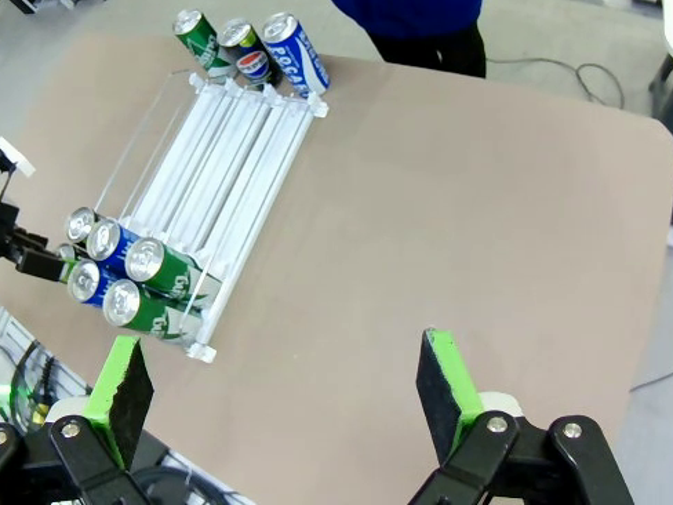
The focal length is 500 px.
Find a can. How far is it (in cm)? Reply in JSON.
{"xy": [286, 39], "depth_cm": 61.4}
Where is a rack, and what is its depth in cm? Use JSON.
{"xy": [197, 180], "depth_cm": 72.5}
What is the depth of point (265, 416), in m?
0.549
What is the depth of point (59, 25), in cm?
277.6
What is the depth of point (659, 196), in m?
0.473
